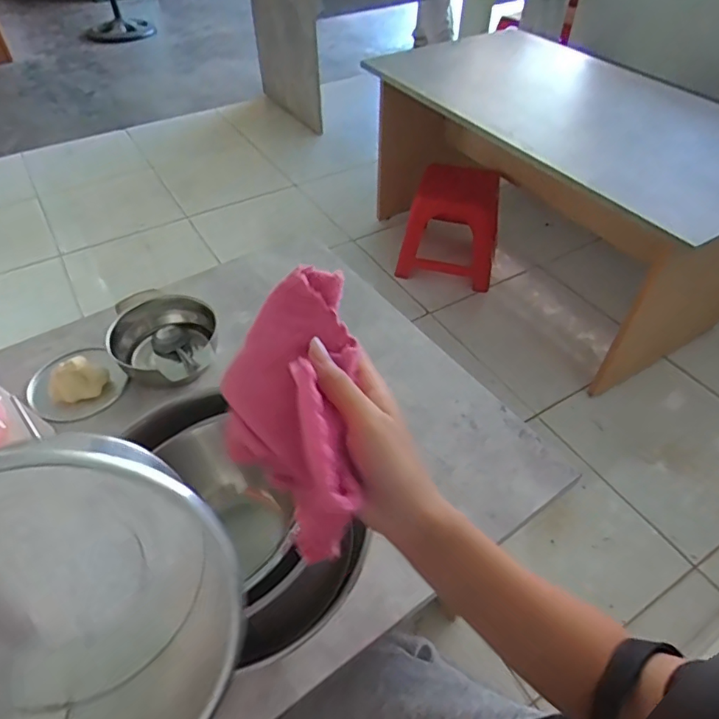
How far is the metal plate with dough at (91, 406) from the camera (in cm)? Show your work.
Edge pixels: (32, 410), (117, 364)
Actual span ≈ 11.3 cm
Apparent span = √((117 - 32)² + (410 - 364)²) = 97 px
Focal length ≈ 520 px
Depth = focal length · actual span / apparent span = 520 · 11.3 / 97 = 60.6 cm
